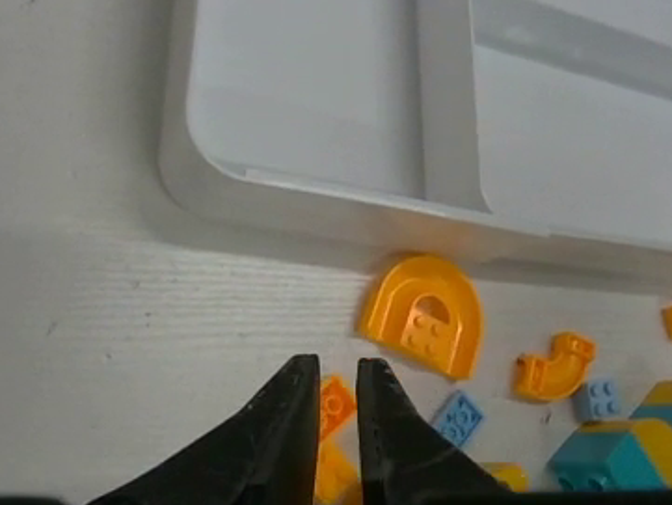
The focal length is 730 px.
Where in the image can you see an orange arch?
(423, 313)

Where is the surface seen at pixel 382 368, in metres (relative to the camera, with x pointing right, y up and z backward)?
(0.009, -0.021, -0.133)

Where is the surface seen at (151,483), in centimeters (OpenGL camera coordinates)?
(-2.1, -2.7, -8.4)

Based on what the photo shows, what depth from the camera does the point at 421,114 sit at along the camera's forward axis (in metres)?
0.302

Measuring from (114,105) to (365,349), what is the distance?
12.2cm

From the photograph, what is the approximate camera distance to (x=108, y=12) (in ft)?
0.852

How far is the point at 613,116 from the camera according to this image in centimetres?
35.1

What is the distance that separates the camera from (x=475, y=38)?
320 mm

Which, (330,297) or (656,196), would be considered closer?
(330,297)

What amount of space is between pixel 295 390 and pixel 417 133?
0.196 metres

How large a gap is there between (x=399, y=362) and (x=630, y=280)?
5.18 inches

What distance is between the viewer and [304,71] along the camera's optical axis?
28.5 centimetres

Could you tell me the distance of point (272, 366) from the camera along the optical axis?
25.2cm

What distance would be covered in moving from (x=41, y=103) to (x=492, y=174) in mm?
176

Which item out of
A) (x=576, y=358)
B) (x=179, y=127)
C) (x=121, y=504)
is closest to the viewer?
(x=121, y=504)

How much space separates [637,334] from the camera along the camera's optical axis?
0.327 meters

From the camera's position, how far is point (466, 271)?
0.968 ft

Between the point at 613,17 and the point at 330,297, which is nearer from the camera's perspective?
the point at 330,297

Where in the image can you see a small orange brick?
(332, 401)
